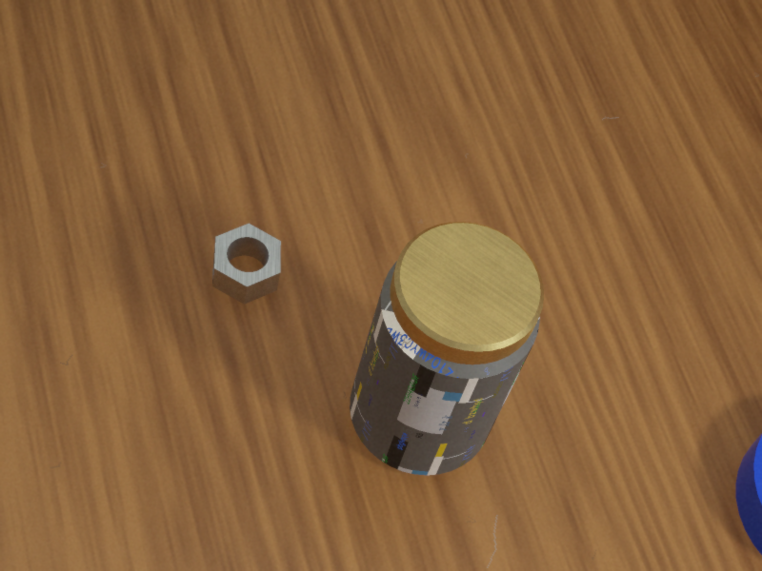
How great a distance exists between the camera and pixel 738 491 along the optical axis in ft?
2.311

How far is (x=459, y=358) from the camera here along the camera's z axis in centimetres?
59.2

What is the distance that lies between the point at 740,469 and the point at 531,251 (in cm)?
15.4

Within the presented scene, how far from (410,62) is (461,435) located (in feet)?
0.846

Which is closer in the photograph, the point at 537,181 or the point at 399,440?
the point at 399,440

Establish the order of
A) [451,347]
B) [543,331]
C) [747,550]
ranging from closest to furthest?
[451,347] < [747,550] < [543,331]

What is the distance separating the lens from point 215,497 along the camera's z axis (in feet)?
2.182

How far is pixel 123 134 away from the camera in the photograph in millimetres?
763

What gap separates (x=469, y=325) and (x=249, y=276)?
157mm

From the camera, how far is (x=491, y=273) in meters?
0.605

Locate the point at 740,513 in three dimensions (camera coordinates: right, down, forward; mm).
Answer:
(172, 109, 701)

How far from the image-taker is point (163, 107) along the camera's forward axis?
0.777 meters

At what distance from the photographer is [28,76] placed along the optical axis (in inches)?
30.46

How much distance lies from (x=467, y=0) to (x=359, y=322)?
0.760ft

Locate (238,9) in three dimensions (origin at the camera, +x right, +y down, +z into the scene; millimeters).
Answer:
(-80, -155, 821)

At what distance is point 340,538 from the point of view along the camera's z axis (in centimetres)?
66.4

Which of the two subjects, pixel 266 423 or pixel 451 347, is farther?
pixel 266 423
